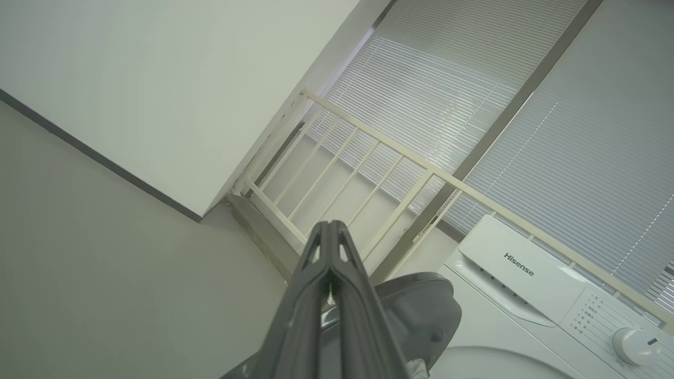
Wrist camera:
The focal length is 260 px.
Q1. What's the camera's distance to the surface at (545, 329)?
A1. The depth is 39.1cm.

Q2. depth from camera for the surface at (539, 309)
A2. 40.2cm.

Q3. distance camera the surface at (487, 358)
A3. 41.3cm from the camera.

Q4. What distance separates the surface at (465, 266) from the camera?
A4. Maybe 46.0cm.

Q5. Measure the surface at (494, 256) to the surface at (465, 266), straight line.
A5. approx 5.2cm

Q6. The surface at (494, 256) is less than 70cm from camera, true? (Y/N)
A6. Y

